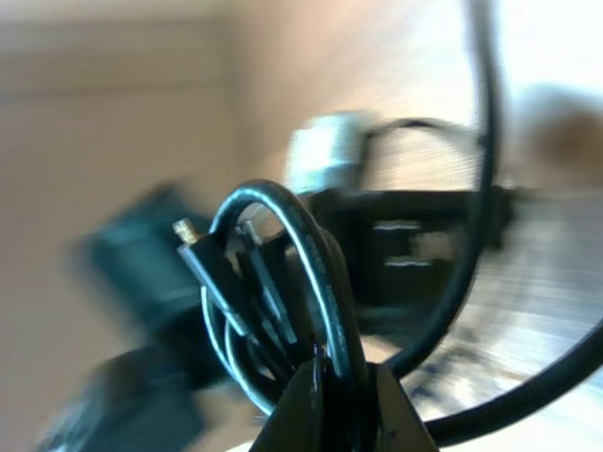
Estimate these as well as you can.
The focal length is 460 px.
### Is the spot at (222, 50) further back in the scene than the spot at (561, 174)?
yes

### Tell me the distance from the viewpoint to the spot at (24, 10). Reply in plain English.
The scene depth at the spot at (24, 10) is 726 mm.

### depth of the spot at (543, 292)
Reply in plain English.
The distance from the camera to the spot at (543, 292) is 291 mm.

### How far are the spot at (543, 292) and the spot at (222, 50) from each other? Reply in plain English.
The distance of the spot at (543, 292) from the spot at (222, 50) is about 741 mm.

